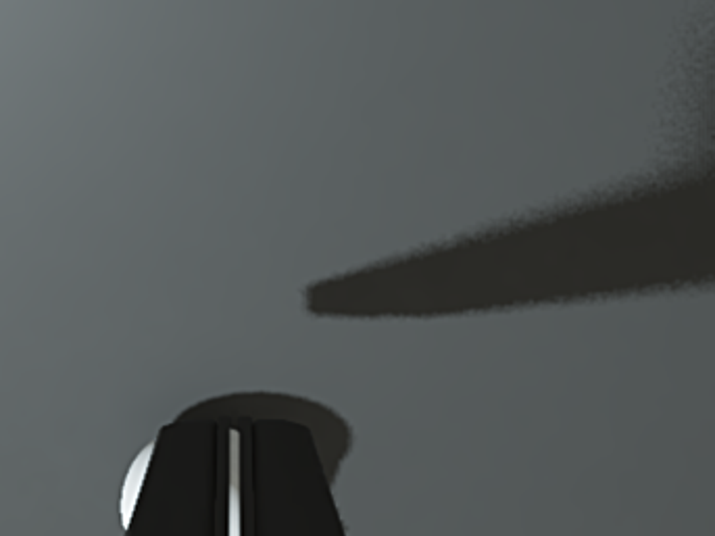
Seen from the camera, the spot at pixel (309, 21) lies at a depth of 9.2 cm.
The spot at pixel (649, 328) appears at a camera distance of 13.0 cm.
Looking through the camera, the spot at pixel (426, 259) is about 11.6 cm away.
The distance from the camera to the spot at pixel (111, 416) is 13.2 cm.
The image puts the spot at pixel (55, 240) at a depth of 10.7 cm.
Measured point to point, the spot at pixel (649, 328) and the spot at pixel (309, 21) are 7.1 cm apart.
